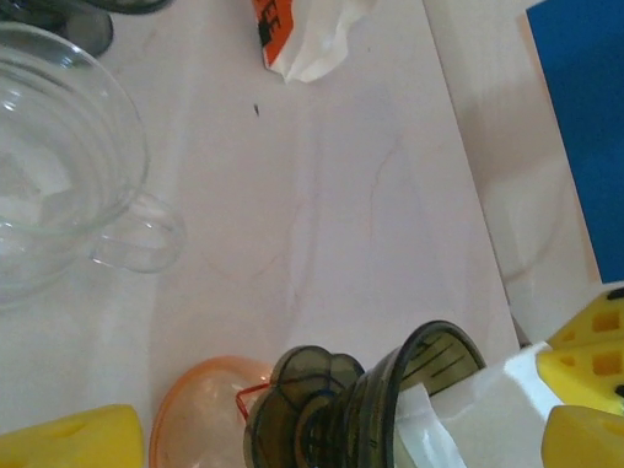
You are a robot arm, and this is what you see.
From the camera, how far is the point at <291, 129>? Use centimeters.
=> 43.0
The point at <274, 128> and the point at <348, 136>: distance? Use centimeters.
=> 10.7
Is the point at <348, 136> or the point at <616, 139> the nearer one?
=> point at <348, 136>
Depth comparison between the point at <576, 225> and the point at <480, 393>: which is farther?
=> point at <576, 225>
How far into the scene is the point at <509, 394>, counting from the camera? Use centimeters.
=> 17.5
